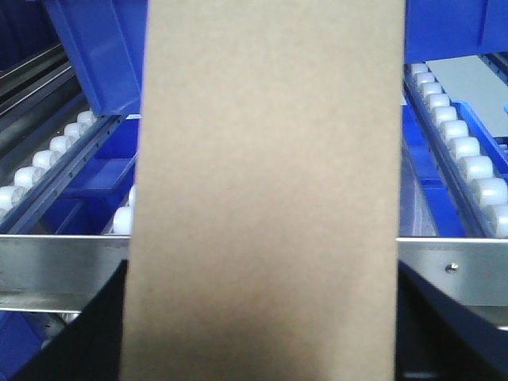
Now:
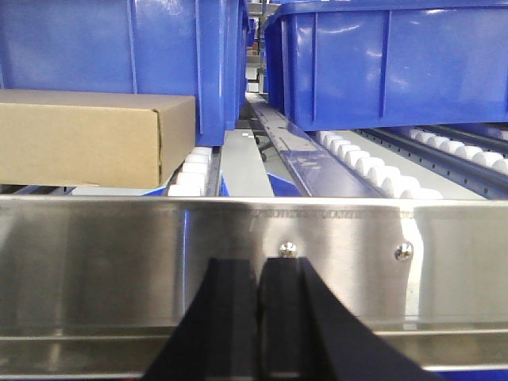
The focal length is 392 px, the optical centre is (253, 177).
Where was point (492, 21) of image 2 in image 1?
out of view
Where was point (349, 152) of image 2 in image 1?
[447, 119]
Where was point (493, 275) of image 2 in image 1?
out of view
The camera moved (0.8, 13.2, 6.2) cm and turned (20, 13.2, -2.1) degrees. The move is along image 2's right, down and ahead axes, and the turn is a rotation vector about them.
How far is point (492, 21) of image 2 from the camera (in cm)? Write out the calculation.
Match in image 1: out of view, so can't triangulate
Depth by eye ≈ 53.3 cm
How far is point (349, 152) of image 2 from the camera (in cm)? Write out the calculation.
Match in image 1: (447, 119)
Lens distortion: small
With the camera's turn undone = (447, 119) rotated by (-20, -13.2, 2.1) degrees = (345, 262)
Disparity in y = 262 − 152 = 110 px
Pixels from centre = 262 − 177 = 85 px
Depth = (focal length × move down − pixels from centre × move ahead) / disparity = (392 × 13.2 − 85 × 6.2) / 110 = (5174.4 − 527) / 110 = 4647.4 / 110 = 42.2 cm
